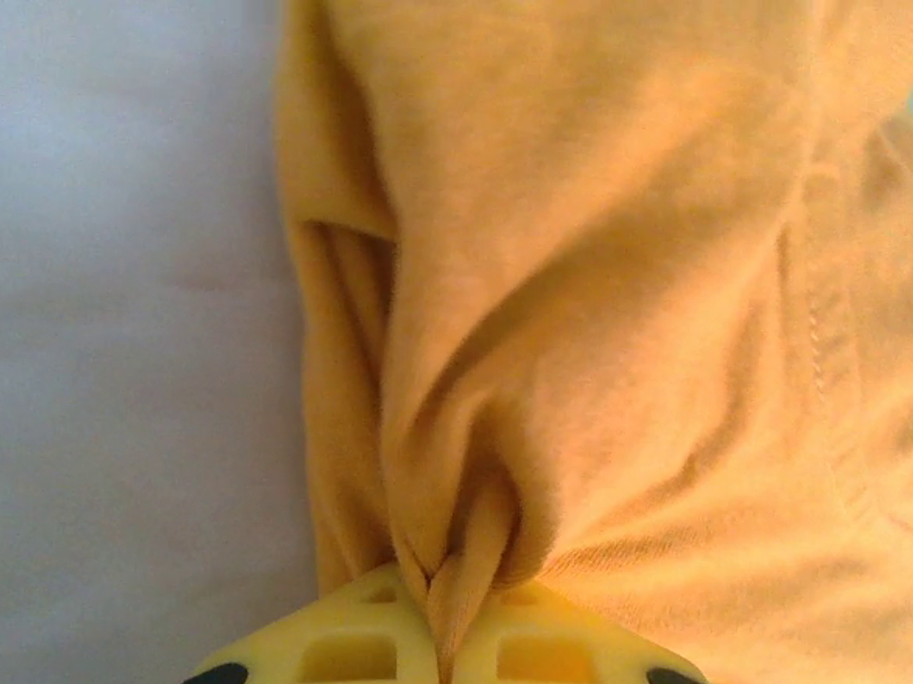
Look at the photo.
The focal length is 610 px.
Seen from the gripper's frame, the fingertips reach the mustard-yellow t-shirt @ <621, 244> by moving 3.3 cm to the right, 4.4 cm up and 4.6 cm forward.
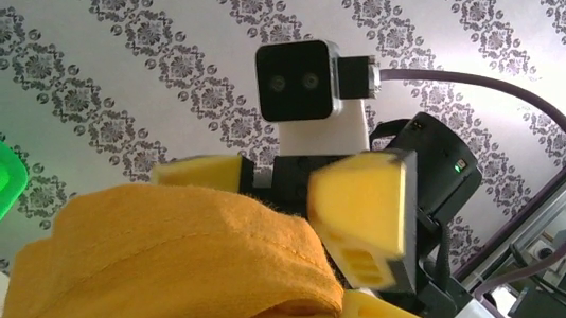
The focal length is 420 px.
Seen from the gripper's frame, the fingertips reach the cloth @ <144, 268> by moving 3.6 cm to the left, 2.0 cm up and 0.9 cm back.
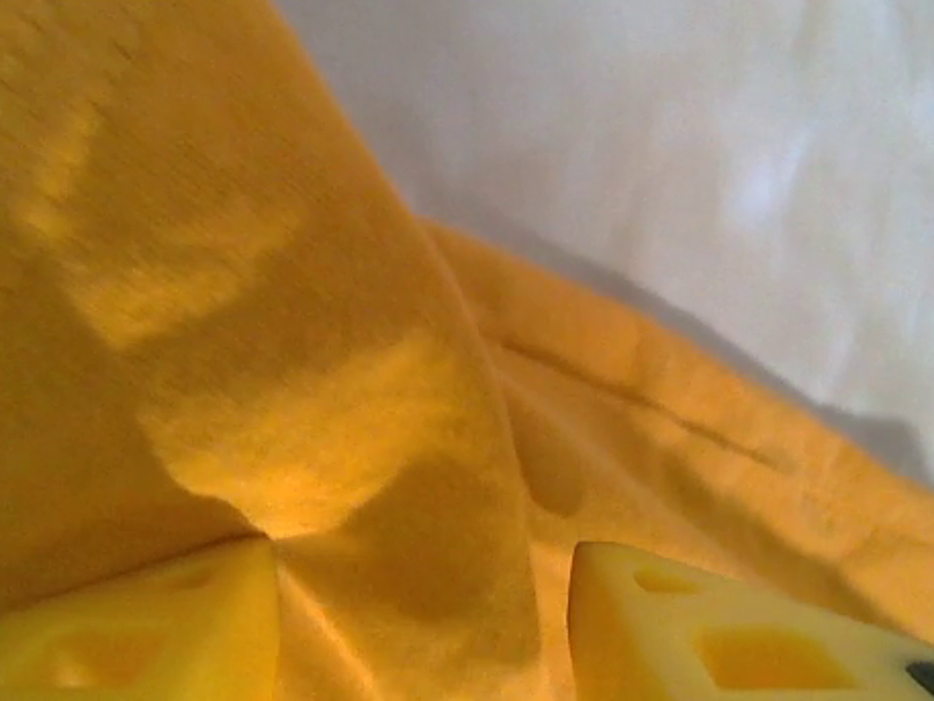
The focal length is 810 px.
Seen from the gripper's frame, the fingertips reach the cloth @ <117, 315> by moving 2.9 cm to the left, 3.6 cm up and 0.1 cm back.
